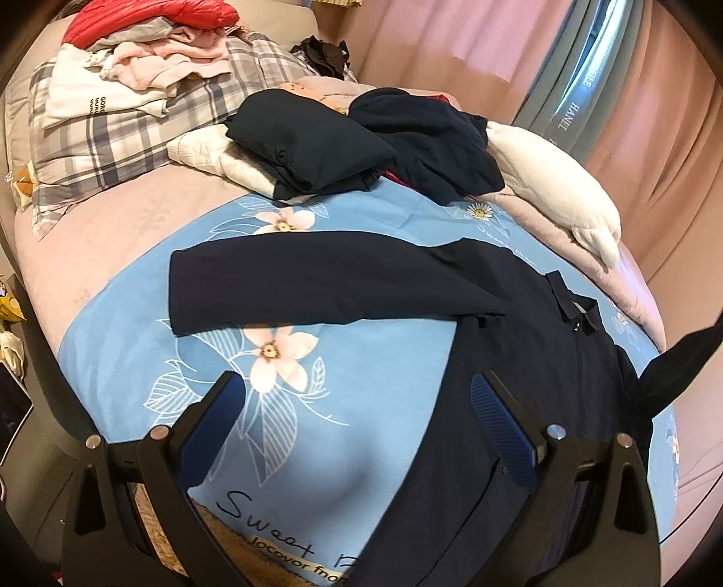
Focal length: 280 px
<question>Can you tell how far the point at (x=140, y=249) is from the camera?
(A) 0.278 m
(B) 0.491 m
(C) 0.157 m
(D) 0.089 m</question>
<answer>A</answer>
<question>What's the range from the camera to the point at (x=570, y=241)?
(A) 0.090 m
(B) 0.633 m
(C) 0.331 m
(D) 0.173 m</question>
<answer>B</answer>
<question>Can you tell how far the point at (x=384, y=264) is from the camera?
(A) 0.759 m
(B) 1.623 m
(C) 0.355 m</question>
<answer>C</answer>
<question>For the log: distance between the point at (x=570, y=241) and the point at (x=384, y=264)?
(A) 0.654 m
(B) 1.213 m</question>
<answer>A</answer>
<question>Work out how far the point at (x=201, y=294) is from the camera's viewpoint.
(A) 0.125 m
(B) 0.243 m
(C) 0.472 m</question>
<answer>B</answer>
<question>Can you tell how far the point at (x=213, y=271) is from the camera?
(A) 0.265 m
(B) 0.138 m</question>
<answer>A</answer>
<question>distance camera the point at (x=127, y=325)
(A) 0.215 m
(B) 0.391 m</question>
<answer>A</answer>
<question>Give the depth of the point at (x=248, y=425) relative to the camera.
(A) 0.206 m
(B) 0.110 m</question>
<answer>A</answer>
